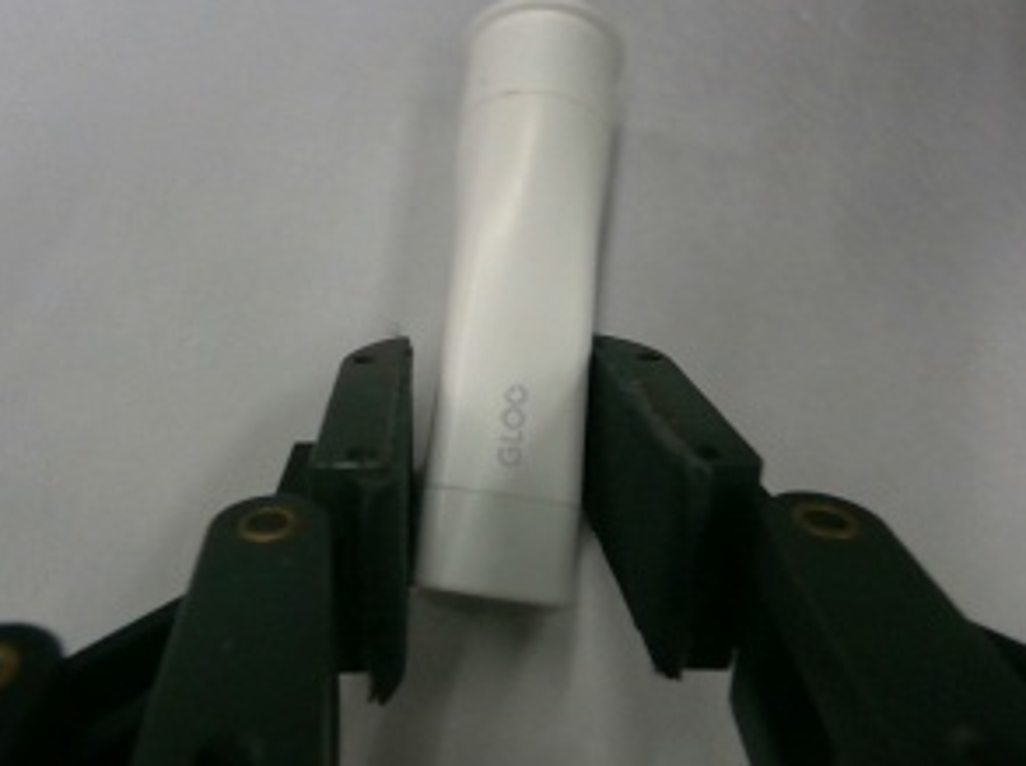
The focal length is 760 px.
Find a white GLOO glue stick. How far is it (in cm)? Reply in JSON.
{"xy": [502, 494], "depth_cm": 8.0}
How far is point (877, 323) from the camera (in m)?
0.127
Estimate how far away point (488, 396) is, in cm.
8.4
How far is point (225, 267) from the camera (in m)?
0.126
